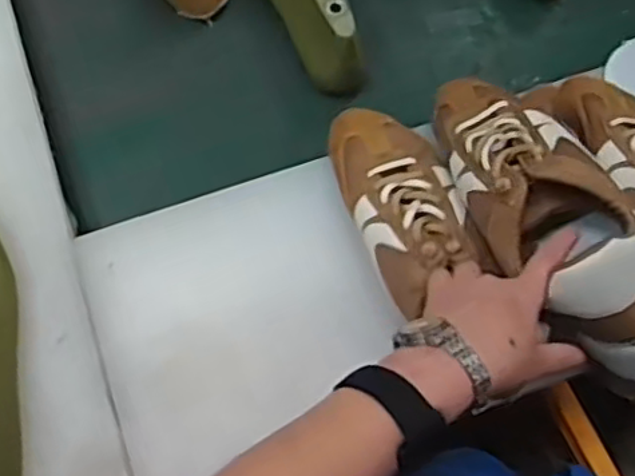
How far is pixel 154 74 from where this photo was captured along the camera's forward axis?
730mm

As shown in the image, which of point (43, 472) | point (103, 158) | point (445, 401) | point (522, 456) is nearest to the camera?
point (445, 401)

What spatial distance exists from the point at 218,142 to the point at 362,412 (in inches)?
15.64

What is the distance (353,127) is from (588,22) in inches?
11.42

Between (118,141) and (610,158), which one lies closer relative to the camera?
(610,158)

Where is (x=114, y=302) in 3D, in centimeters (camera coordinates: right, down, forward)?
(-16.8, 5.3, 60.8)

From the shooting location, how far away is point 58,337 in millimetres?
598

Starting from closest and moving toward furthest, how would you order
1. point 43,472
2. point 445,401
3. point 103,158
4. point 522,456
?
point 445,401 < point 43,472 < point 103,158 < point 522,456

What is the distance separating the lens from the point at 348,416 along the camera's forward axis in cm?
38.3

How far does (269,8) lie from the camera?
0.751 metres

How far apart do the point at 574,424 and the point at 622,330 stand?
20.5 centimetres

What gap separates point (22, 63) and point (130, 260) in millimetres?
235

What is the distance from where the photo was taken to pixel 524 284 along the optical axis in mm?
484

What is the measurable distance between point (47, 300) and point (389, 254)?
28.1 cm

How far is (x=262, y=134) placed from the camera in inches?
28.39

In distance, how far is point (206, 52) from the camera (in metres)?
0.740

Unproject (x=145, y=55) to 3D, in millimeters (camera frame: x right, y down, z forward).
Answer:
(-173, -182, 736)

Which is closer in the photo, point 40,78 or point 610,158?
point 610,158

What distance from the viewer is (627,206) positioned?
1.660 feet

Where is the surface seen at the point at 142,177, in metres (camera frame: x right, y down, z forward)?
(-0.167, -0.058, 0.702)

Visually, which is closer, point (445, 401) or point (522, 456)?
point (445, 401)

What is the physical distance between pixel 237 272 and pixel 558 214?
254 millimetres

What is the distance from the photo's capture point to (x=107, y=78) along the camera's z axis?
28.60 inches
